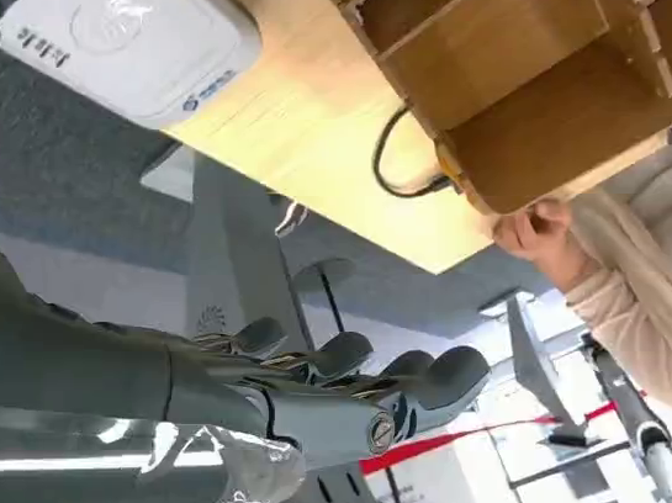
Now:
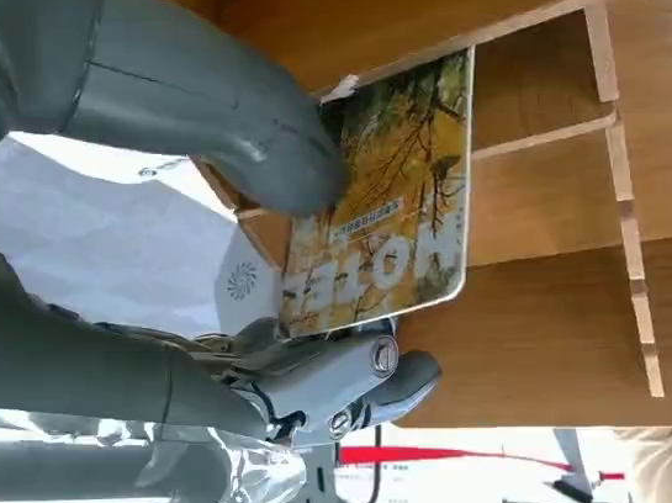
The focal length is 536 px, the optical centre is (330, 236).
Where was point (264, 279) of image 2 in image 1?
[233, 314]
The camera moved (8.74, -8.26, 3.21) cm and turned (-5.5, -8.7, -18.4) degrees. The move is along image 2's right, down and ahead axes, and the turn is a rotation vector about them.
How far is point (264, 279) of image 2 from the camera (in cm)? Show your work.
Match in image 1: (233, 314)
Lens distortion: small
With the camera's turn undone = (233, 314) rotated by (5.5, 8.7, 18.4) degrees = (304, 241)
Shift in x = 304 − 264 = 40 px
Pixels from centre = 304 − 330 = -26 px
Depth = (focal length × move right − pixels from centre × move ahead) / shift = (536 × 8.74 − (-26) × 3.21) / 40 = (4684.64 − (-83.46)) / 40 = 4768.1 / 40 = 119.2 cm
